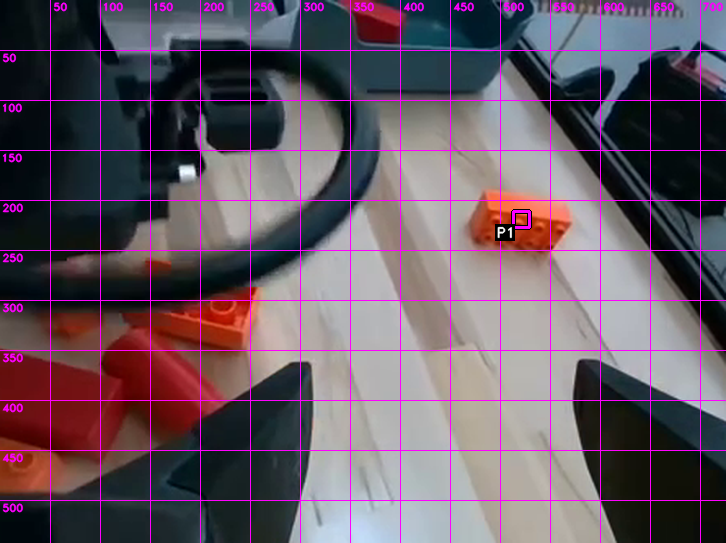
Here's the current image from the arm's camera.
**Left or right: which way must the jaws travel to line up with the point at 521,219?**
Right, as far as I can tell.

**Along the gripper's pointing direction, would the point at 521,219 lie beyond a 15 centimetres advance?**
yes

